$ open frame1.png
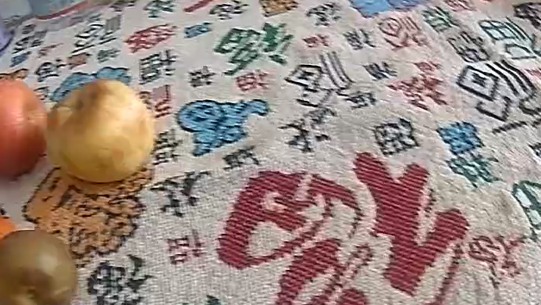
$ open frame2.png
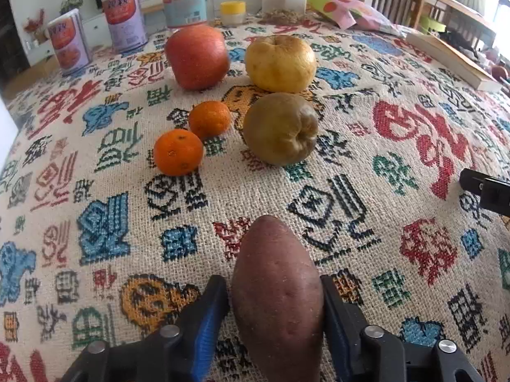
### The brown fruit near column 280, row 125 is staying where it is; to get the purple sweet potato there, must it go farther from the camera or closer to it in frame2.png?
farther

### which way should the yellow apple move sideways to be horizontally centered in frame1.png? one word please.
right

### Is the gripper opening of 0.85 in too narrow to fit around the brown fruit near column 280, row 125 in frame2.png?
yes

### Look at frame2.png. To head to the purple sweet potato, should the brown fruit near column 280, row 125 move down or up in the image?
down

